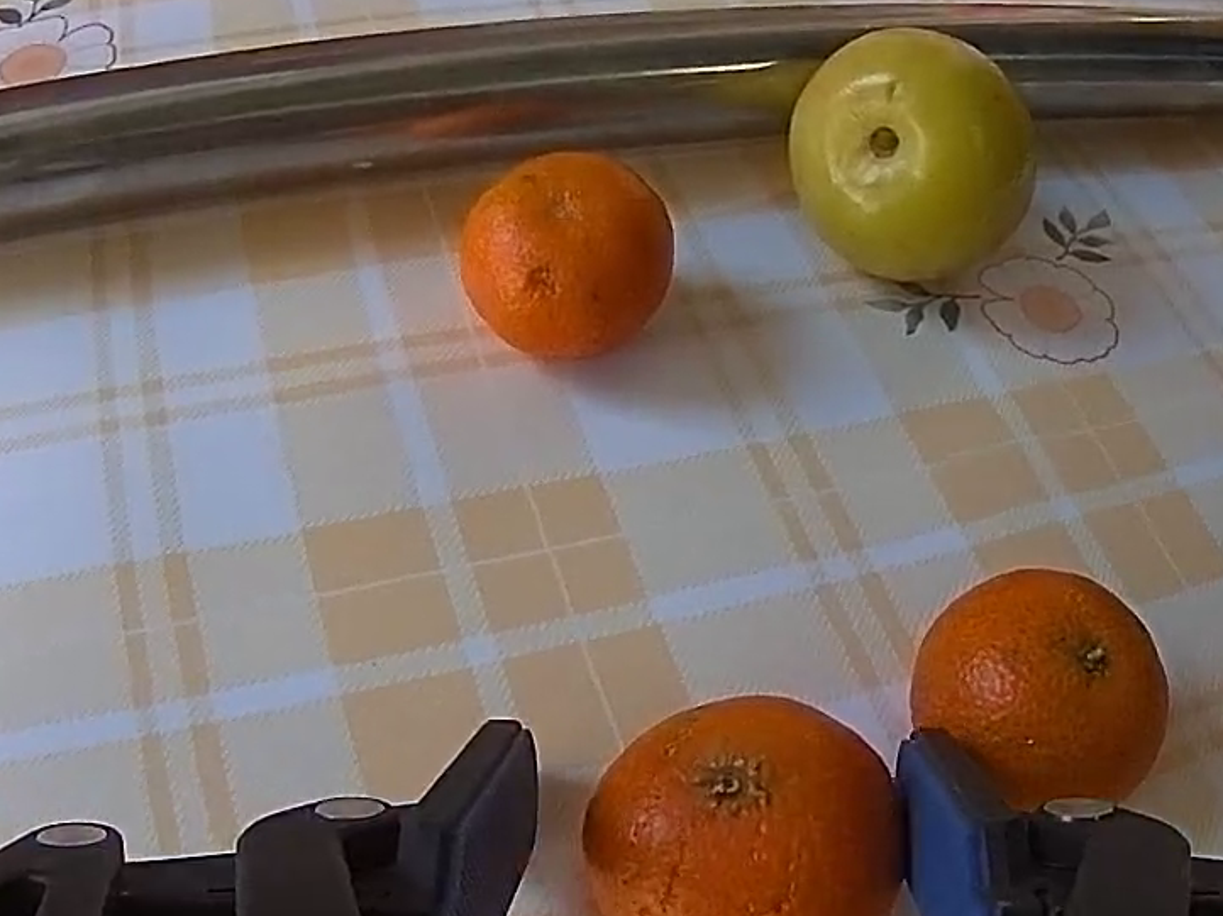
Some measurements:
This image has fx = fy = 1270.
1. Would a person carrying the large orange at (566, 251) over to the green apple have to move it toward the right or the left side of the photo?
Right
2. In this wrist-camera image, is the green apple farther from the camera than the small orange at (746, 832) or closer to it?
Farther
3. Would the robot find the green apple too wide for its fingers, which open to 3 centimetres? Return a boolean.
True
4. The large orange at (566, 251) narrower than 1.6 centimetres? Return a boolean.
False
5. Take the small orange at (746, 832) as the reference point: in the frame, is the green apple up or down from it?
Up
